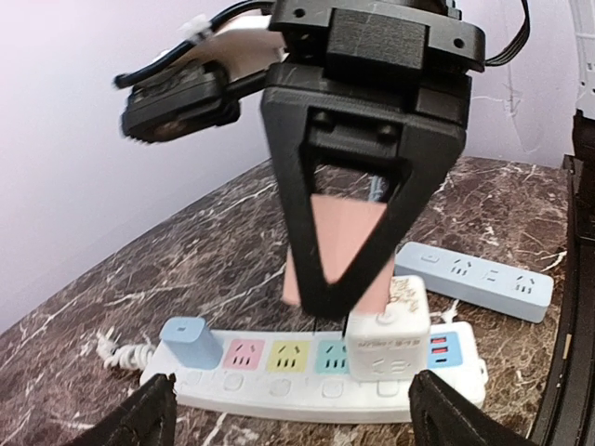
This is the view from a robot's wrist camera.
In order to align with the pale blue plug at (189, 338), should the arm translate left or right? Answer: left
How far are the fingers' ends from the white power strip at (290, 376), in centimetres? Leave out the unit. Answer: 15.9
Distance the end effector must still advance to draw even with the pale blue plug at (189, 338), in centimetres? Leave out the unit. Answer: 12.0
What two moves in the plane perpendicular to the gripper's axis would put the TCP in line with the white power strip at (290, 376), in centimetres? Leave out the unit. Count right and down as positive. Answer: -0.2, 12.1
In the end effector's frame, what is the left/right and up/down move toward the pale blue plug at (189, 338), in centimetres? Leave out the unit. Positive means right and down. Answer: -8.6, 9.7
